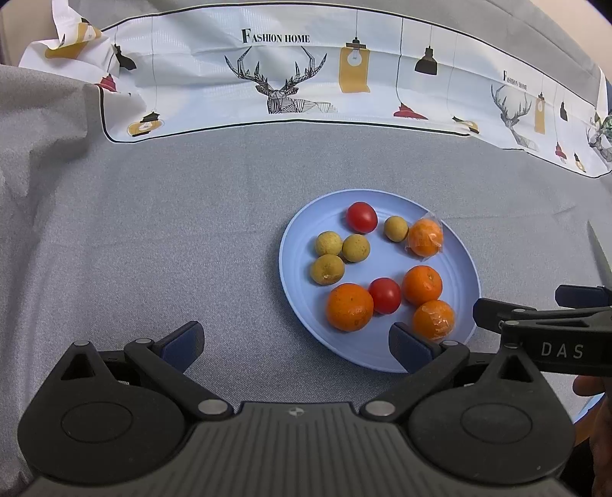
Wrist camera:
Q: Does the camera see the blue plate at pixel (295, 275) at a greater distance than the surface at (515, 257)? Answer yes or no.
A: No.
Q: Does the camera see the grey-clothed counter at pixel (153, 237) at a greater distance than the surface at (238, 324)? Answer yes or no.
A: Yes.
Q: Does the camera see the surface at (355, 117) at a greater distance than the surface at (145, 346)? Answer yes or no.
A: Yes.
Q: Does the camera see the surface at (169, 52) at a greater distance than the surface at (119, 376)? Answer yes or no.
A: Yes.
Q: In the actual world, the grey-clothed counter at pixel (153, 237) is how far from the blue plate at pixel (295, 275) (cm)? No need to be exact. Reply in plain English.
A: Looks like 15 centimeters.
